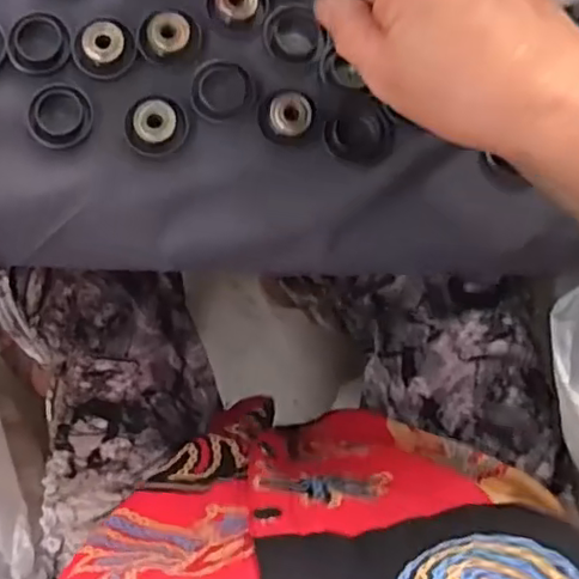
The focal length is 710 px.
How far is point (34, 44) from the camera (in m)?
0.367
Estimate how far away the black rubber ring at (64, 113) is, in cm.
36.6
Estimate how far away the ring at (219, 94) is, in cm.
36.5
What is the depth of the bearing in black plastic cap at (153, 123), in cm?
36.2
